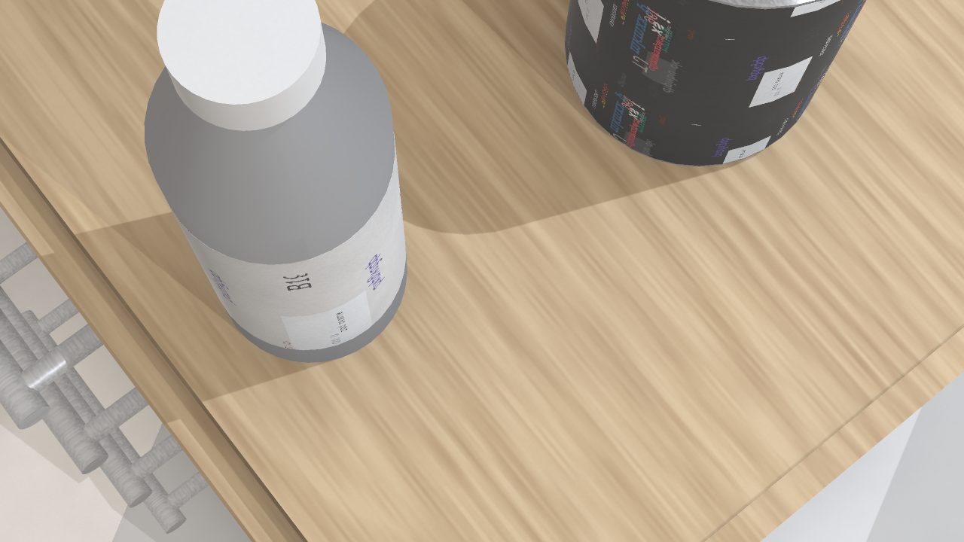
1. Tell me if the surface at (458, 108) is farther away than the bottle at (280, 172). Answer yes or no.
yes
2. How far is the surface at (412, 502) from where the picture was taken? No need to be exact. Tell me briefly.
Somewhere near 43 cm.
3. Does the camera see the surface at (523, 91) from a shorter distance than the surface at (30, 272)? Answer yes or no.
yes
4. What depth would a depth sensor at the camera report for the surface at (88, 412)? No need to be exact. Answer in a sentence.
I'd say 64 cm.
5. I need to know if the surface at (117, 311) is closer than 100 cm to the camera. Answer yes or no.
yes
